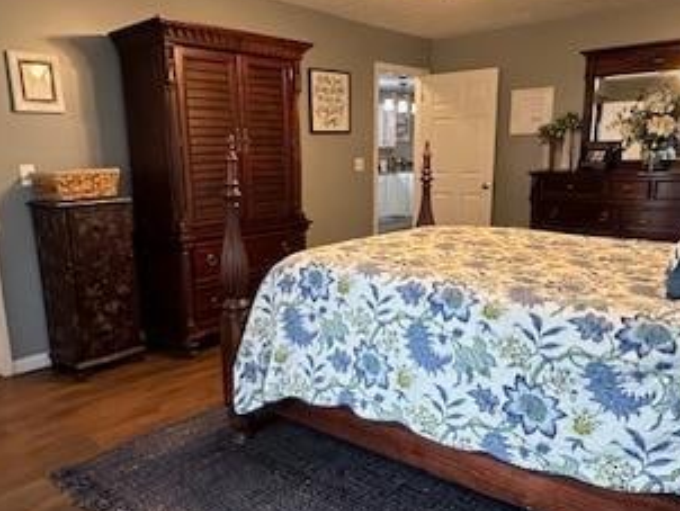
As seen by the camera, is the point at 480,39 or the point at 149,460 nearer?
the point at 149,460

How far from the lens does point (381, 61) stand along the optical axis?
217 inches

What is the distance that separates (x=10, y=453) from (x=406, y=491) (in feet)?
5.45

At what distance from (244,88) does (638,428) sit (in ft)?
9.71

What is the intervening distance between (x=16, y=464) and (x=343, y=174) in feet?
12.1

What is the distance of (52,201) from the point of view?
3141 mm

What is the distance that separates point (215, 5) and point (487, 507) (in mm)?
3569

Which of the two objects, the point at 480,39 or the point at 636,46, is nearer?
the point at 636,46

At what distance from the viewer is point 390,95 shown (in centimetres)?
745

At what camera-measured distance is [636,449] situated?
1.56 m

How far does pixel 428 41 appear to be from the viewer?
5981 millimetres

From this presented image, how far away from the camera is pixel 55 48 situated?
11.0 ft

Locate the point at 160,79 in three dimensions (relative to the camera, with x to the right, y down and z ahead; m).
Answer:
(-1.04, -0.99, 3.38)

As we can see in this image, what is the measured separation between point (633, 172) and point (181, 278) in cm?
338

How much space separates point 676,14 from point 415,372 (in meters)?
4.12

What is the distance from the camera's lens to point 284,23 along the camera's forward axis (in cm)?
458

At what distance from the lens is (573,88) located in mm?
5149

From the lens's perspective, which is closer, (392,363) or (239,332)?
(392,363)

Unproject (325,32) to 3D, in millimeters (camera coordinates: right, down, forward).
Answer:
(-141, -1810, 4943)

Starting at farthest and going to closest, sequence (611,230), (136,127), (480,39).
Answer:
(480,39)
(611,230)
(136,127)

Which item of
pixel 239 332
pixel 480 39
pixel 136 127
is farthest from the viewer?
pixel 480 39

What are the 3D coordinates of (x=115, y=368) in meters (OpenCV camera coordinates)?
(-1.34, 0.68, 3.39)

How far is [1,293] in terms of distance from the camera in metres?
3.19
